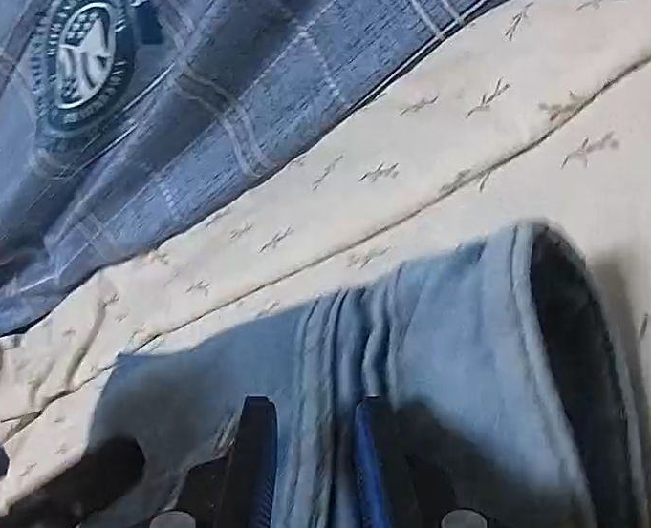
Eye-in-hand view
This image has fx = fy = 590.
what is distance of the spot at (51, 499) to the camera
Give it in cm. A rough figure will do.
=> About 14 centimetres from the camera.
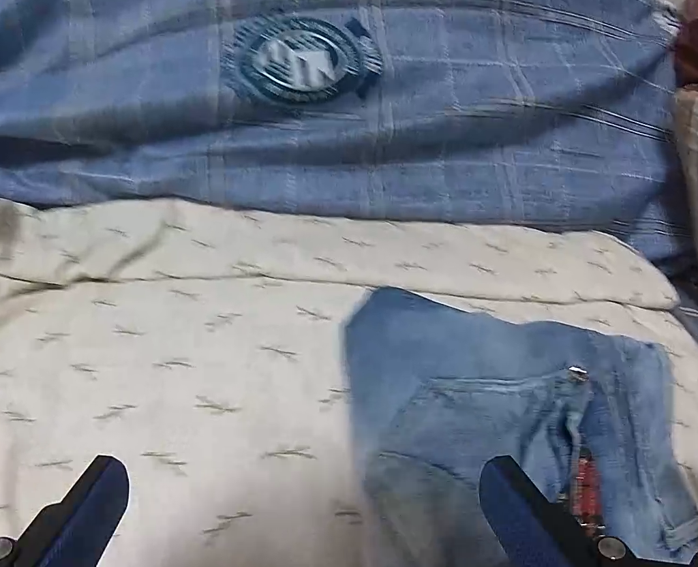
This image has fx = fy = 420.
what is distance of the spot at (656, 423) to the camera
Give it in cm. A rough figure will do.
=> About 20 centimetres from the camera.
